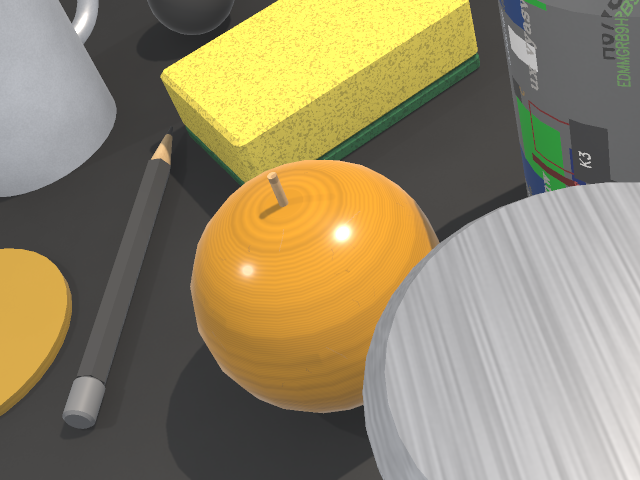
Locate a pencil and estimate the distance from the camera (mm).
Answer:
(118,293), 310 mm

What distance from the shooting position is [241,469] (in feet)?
0.849

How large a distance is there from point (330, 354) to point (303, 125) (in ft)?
0.401

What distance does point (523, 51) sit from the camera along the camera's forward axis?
8.53 inches

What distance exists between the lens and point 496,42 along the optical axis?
364 mm

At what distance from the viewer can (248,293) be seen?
8.77 inches

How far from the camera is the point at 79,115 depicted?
37.9cm

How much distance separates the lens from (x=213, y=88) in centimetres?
33.7

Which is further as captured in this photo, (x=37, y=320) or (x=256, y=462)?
(x=37, y=320)

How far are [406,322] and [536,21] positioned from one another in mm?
108

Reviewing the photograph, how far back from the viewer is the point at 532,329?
116 millimetres

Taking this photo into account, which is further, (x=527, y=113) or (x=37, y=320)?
(x=37, y=320)

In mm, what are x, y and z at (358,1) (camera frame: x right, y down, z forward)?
(15, -95, 351)

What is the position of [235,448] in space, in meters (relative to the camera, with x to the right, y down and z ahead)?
(-0.025, 0.062, 0.264)

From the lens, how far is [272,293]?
0.220 metres

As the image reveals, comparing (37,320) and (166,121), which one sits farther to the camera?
(166,121)

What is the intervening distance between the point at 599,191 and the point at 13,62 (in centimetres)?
27.8

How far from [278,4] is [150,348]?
15.5 cm
